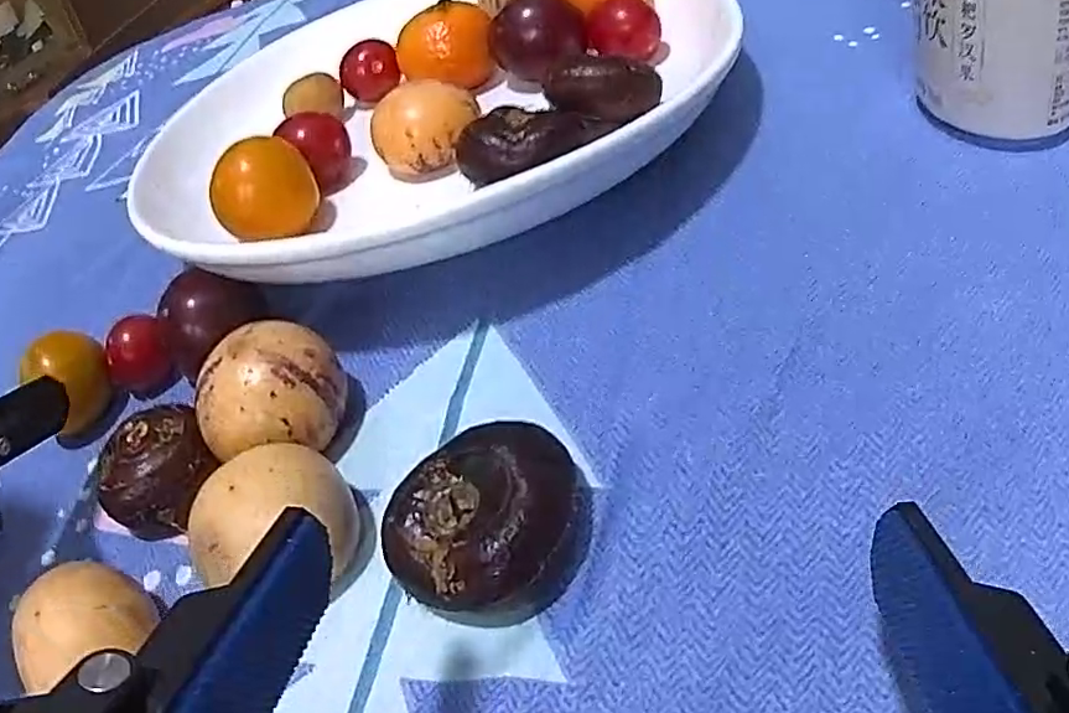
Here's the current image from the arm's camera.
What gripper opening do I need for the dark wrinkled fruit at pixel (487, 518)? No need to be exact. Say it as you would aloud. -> five centimetres
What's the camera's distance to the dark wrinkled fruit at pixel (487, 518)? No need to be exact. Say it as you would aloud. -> fifteen centimetres
